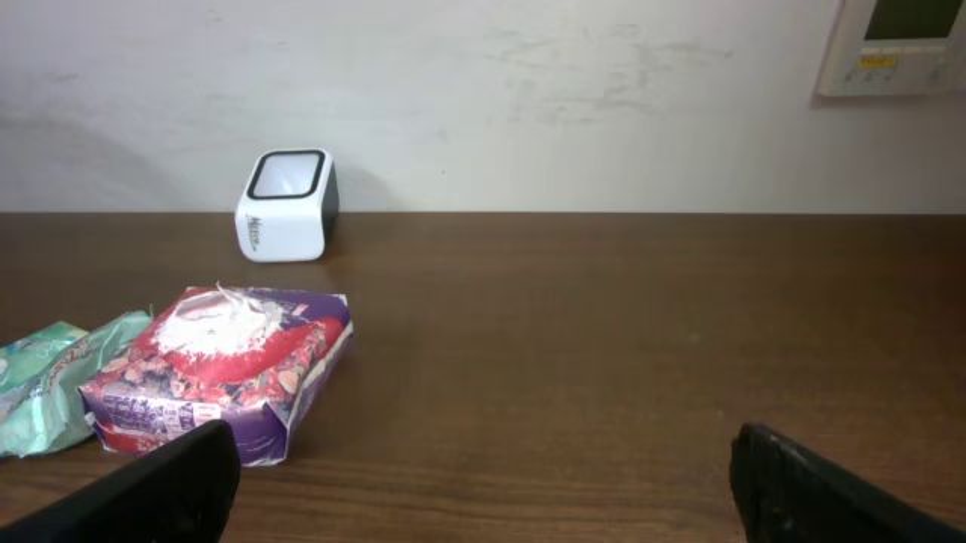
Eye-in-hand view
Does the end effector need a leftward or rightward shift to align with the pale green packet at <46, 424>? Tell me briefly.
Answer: Looks like left.
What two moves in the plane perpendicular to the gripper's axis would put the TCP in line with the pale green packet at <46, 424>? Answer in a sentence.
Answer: Move the gripper 25.3 centimeters left and 12.8 centimeters down.
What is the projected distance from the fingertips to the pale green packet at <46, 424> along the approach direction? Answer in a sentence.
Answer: It's 14.6 centimeters.
